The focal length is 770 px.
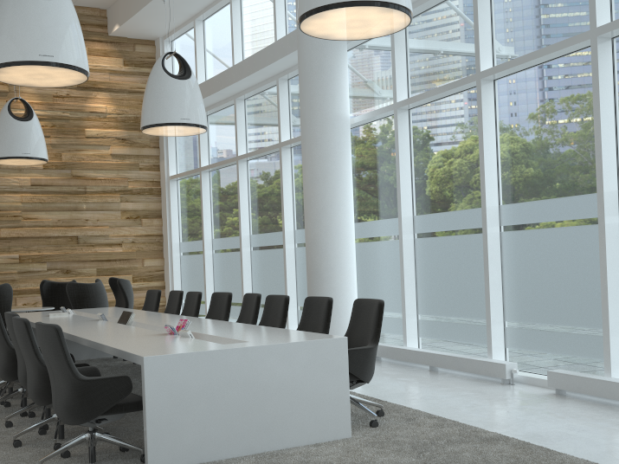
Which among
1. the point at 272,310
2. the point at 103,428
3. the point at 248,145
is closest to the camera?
the point at 103,428

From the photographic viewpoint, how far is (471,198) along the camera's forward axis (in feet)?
27.9

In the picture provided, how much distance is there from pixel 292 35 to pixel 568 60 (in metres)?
4.87

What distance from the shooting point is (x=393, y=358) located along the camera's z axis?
30.4 ft

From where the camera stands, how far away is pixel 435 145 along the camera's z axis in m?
9.09

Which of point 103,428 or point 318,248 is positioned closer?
point 103,428

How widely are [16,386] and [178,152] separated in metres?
8.36

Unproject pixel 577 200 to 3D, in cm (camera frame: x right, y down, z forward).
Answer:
(247, -29, 709)

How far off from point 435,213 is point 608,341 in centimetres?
299

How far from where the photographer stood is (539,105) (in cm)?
753

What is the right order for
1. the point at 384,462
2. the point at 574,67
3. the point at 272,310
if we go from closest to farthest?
the point at 384,462
the point at 574,67
the point at 272,310

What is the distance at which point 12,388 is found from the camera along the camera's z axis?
780 centimetres

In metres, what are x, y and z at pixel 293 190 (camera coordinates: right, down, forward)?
(-0.26, -0.67, 12.30)

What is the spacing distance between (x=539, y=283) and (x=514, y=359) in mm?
898

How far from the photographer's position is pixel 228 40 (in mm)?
14225

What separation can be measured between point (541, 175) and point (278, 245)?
19.6 feet

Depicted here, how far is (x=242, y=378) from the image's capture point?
16.8 ft

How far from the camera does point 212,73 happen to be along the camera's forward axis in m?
14.8

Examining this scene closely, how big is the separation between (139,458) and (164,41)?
499 inches

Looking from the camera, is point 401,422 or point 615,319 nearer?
point 401,422

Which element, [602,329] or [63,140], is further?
[63,140]

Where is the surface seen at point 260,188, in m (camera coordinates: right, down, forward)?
(-0.85, -0.75, 13.29)

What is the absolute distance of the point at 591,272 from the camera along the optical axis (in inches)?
273
